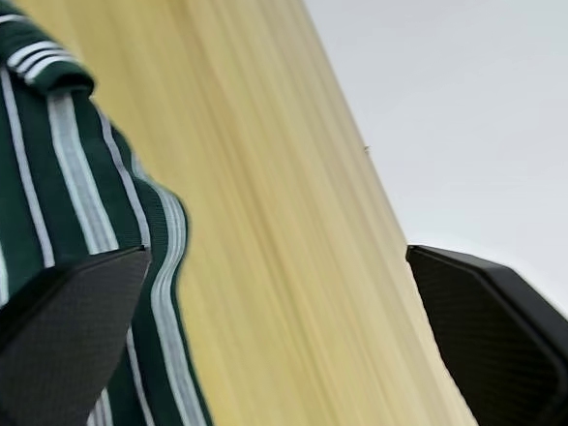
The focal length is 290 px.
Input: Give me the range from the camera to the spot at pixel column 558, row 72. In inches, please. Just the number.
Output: 19.8
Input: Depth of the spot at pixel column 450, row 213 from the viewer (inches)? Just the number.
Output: 23.2
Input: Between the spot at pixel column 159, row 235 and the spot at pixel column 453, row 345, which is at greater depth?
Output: spot at pixel column 159, row 235
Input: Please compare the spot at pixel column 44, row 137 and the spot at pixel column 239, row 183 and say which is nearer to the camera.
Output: spot at pixel column 44, row 137
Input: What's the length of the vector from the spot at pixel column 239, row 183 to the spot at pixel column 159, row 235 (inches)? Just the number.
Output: 4.1
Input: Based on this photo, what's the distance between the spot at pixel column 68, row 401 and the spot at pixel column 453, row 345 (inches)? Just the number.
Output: 3.5
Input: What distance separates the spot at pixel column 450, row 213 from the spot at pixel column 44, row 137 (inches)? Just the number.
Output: 25.0
